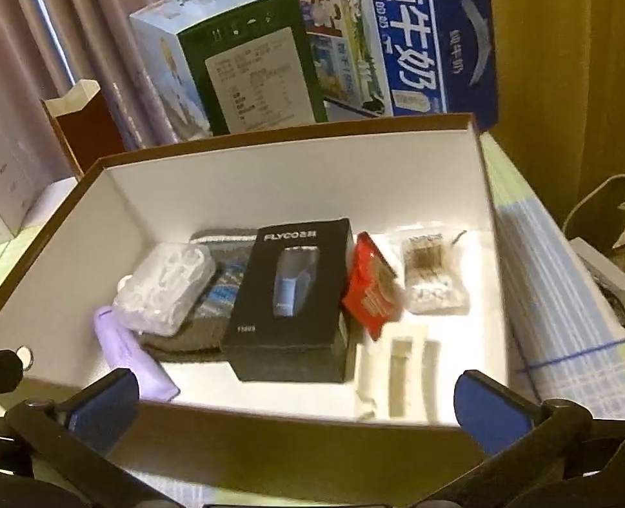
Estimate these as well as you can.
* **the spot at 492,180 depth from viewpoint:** 46 cm.
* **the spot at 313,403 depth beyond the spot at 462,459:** 13 cm.
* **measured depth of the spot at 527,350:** 31 cm.
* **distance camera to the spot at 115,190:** 45 cm.
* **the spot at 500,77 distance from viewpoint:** 63 cm.
